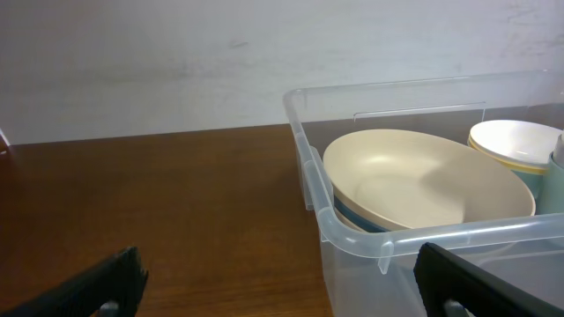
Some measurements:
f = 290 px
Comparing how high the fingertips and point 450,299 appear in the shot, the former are higher.
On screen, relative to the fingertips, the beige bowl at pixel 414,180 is higher.
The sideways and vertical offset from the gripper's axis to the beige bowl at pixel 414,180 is 6.7 in to the right and 4.5 in down.
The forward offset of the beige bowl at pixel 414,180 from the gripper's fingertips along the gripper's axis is 9.8 in.
